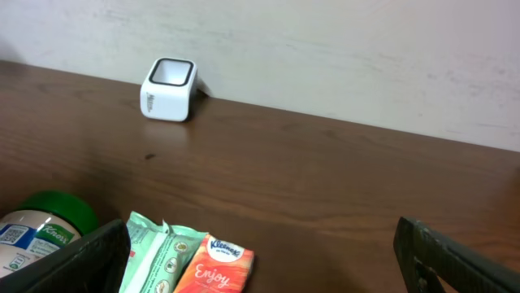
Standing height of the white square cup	0.084 m
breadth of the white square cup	0.090 m
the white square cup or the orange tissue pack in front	the orange tissue pack
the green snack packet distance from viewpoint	0.224 m
